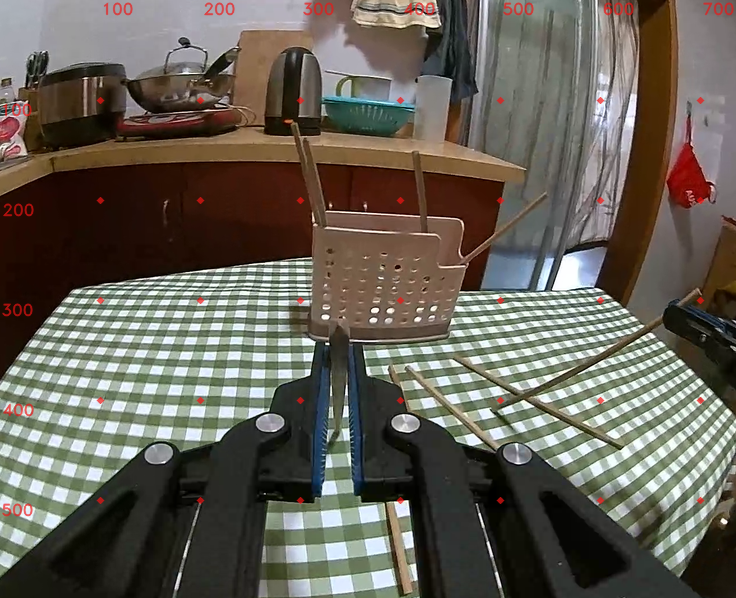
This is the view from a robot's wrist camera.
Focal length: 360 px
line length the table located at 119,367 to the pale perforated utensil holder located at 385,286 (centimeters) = 32.1
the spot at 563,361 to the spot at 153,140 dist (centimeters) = 93.1
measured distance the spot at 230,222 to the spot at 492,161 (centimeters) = 62.1
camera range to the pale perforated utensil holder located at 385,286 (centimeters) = 40.3
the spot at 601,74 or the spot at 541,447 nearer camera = spot at 541,447
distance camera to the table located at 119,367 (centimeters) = 32.5
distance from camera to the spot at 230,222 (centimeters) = 71.1
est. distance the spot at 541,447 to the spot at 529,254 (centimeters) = 170.0
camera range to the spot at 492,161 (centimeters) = 77.5
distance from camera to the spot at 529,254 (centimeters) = 180.7
